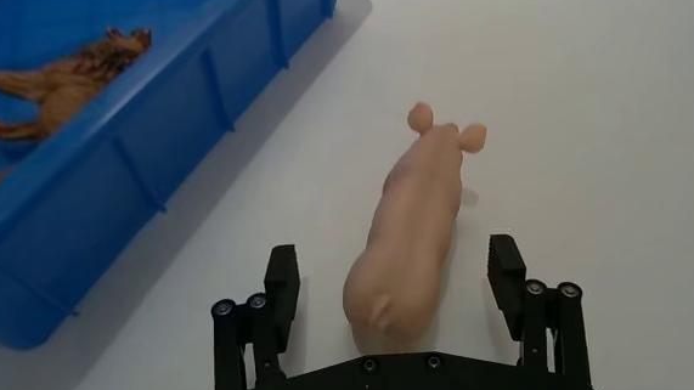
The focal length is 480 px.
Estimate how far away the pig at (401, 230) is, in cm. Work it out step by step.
Real span ~ 2.7 cm
Endpoints: (372, 220), (450, 248)
Apparent span = sqrt((450 - 372)**2 + (248 - 220)**2) = 83 px
Depth = focal length * real span / apparent span = 480 * 2.7 / 83 = 15.6 cm
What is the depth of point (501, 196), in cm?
21.5
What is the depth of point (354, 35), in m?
0.268
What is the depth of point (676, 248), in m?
0.207
